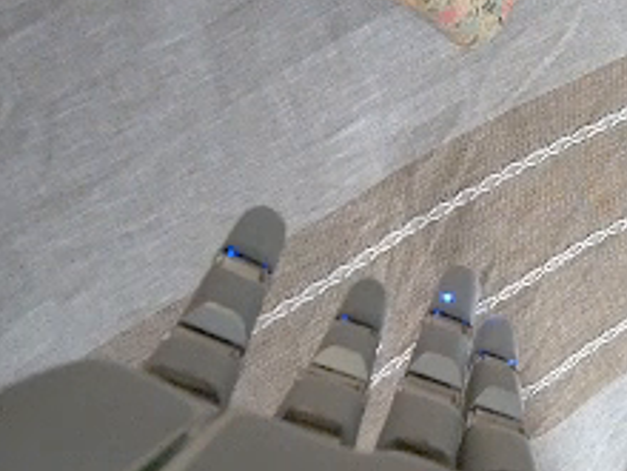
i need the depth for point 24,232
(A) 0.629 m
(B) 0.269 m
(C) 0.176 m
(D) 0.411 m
A
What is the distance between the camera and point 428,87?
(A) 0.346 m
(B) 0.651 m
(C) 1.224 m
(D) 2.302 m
B
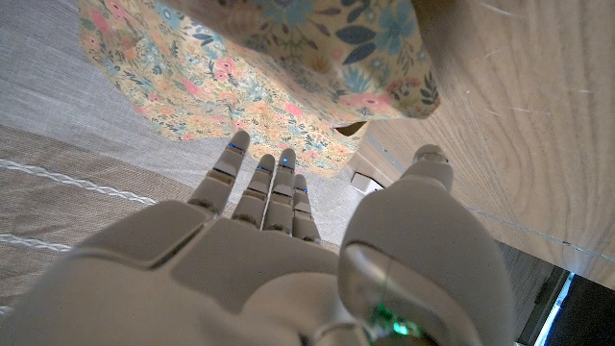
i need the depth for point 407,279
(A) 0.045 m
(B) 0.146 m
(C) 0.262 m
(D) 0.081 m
A
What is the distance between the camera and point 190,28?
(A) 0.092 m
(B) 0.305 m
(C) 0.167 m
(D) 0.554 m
C
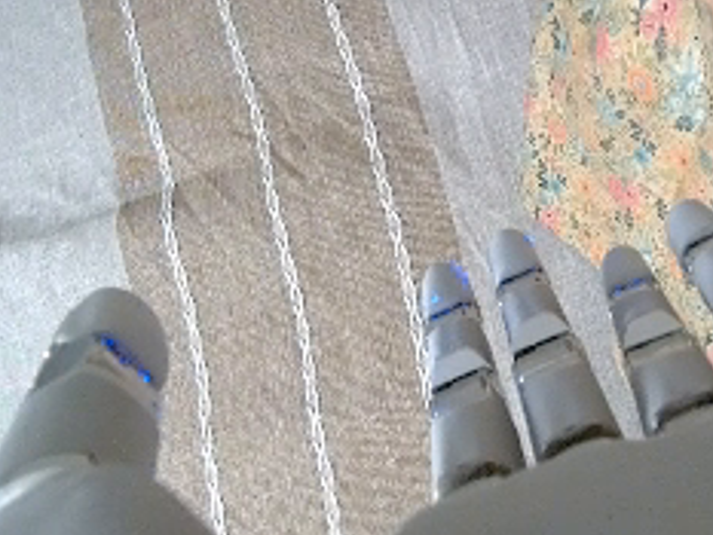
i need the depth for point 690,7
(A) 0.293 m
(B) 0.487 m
A
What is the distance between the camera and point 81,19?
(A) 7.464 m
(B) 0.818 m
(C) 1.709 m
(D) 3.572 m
B
